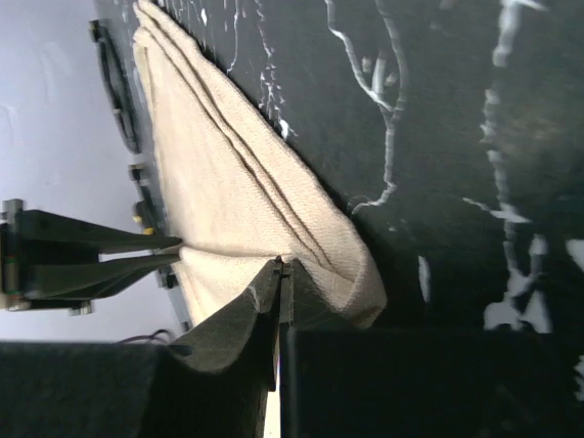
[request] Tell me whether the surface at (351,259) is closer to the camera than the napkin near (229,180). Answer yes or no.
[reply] Yes.
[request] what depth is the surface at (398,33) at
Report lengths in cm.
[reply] It's 7.9 cm away.
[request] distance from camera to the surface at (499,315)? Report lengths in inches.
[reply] Estimated at 3.0 in.
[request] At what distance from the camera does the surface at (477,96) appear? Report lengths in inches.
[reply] The camera is 2.6 in from the surface at (477,96).
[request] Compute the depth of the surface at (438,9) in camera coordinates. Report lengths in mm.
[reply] 69 mm, roughly.
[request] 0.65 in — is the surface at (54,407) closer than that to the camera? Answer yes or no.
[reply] No.
